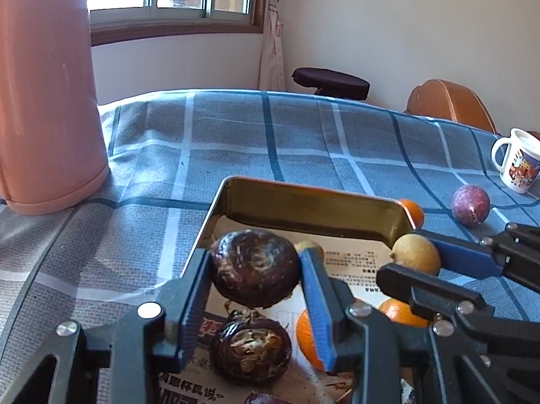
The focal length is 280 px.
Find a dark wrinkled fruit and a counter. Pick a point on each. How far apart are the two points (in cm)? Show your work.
Dark wrinkled fruit: pixel (254, 268), depth ~ 10.9 cm
Counter: pixel (263, 141), depth ~ 35.8 cm
Difference across the image ~ 8.9 cm
Depth difference = 35.8 - 10.9 = 24.9 cm
Total distance = sqrt(difference across the image**2 + depth difference**2) = sqrt(8.9**2 + 24.9**2) = 26.4 cm
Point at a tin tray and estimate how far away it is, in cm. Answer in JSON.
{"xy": [310, 199], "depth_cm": 22.7}
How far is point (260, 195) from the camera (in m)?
0.23
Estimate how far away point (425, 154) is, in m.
0.40
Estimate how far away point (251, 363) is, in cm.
11.9
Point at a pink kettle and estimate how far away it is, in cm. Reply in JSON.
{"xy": [36, 85], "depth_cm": 18.4}
